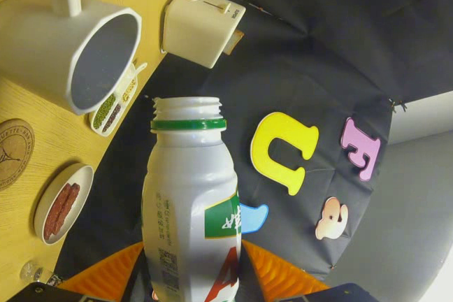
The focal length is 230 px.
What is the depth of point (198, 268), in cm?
10.1
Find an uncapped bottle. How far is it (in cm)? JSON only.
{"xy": [190, 222], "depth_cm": 9.6}
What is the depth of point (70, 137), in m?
0.32
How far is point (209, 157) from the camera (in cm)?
10.2
